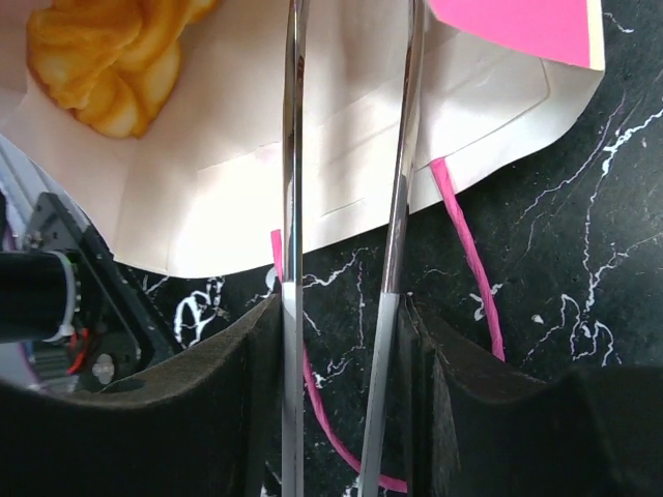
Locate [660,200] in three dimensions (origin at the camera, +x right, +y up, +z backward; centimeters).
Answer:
(10.0, 1.5, -12.9)

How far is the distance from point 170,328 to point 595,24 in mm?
258

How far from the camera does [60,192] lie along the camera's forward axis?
38.3 cm

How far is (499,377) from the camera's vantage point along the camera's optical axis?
0.249 ft

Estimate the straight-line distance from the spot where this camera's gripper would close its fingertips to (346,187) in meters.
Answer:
0.05

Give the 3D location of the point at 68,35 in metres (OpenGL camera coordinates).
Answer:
(-0.095, 0.077, -0.169)

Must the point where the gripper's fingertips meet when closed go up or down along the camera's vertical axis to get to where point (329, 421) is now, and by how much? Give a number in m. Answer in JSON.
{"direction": "down", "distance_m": 0.058}

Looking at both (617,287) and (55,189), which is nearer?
(617,287)

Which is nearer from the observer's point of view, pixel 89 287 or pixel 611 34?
pixel 611 34

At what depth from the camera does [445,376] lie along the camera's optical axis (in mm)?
79

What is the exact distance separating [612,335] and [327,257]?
117 millimetres

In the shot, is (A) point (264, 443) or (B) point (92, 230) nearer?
(A) point (264, 443)

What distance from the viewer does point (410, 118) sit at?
0.506ft

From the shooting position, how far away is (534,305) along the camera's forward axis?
15.0 cm

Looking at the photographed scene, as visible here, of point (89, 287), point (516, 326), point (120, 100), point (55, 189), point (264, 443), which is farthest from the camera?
point (55, 189)

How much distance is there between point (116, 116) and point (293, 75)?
3.14 inches

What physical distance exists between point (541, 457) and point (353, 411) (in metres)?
0.15

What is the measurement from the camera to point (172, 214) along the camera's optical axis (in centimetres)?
18.8

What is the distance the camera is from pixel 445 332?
0.10 m

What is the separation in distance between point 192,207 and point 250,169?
0.03 metres

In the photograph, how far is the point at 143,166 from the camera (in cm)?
19.1

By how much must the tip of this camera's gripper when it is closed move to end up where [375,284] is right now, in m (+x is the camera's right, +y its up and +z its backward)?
(0.016, 0.004, -0.040)

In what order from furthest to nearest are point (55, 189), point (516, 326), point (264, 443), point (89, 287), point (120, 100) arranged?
point (55, 189) → point (89, 287) → point (120, 100) → point (516, 326) → point (264, 443)

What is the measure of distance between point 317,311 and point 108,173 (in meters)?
0.10

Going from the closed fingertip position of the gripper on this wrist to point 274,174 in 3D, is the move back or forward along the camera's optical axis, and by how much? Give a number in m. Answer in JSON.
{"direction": "forward", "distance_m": 0.034}

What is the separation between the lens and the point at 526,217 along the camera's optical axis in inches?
6.02

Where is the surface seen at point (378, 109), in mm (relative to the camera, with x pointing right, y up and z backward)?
(19, 54, -175)
